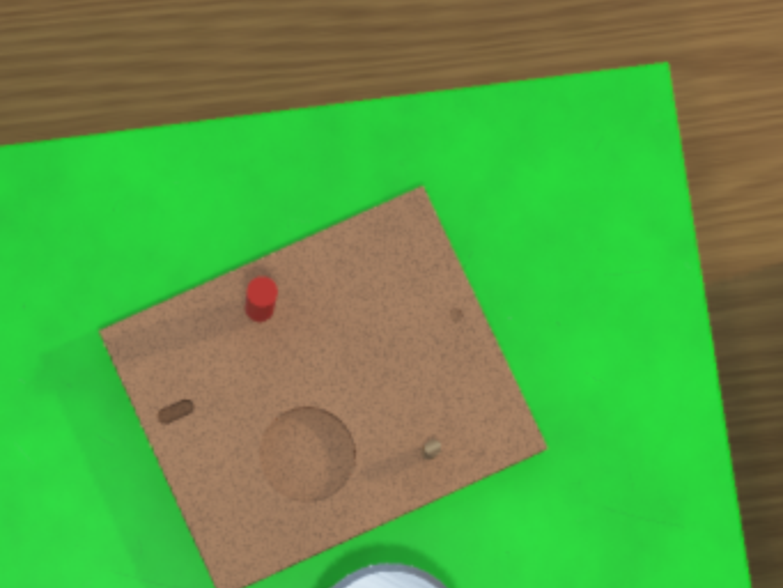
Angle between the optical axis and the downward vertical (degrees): 12 degrees
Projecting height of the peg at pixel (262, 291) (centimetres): 4 cm
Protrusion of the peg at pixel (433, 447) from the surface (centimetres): 2 cm
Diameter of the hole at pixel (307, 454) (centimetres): 5 cm
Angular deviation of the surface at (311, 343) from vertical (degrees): 90 degrees
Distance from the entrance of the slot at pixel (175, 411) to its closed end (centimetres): 1 cm
